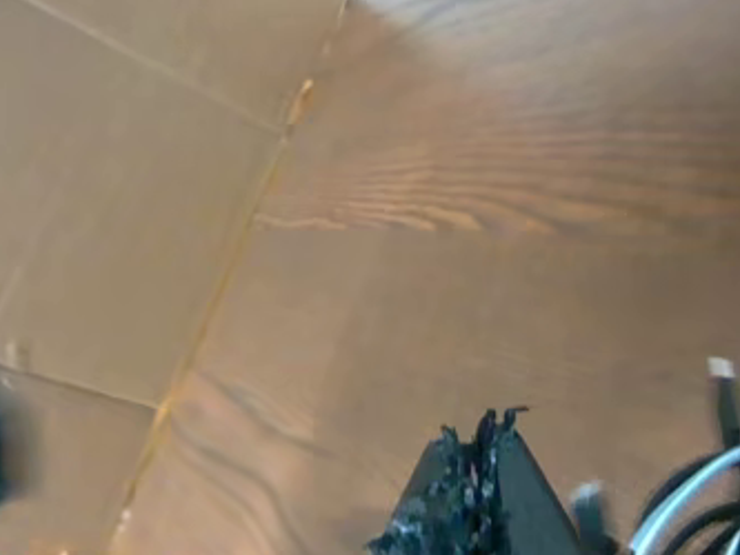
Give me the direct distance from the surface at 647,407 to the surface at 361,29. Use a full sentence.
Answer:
Between the surface at 647,407 and the surface at 361,29, the distance is 27.0 in.
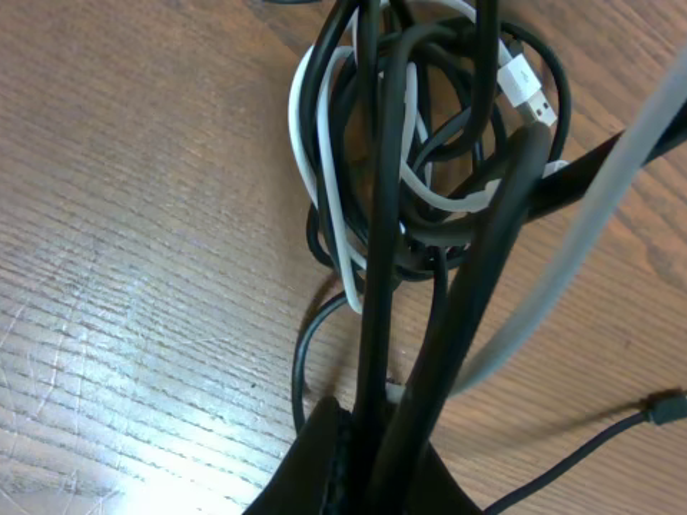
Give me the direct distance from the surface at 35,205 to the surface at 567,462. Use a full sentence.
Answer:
Between the surface at 35,205 and the surface at 567,462, the distance is 10.3 in.
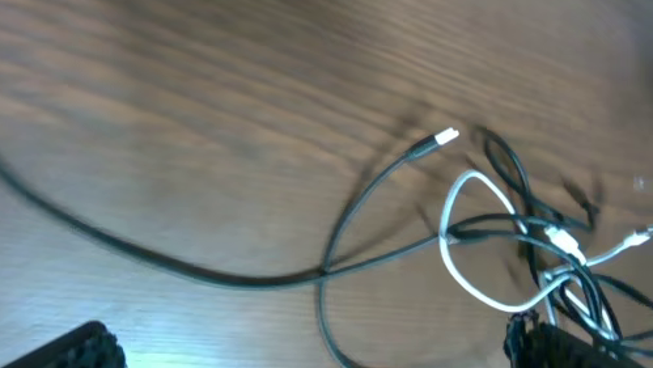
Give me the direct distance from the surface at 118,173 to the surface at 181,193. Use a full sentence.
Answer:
Between the surface at 118,173 and the surface at 181,193, the distance is 1.4 in.
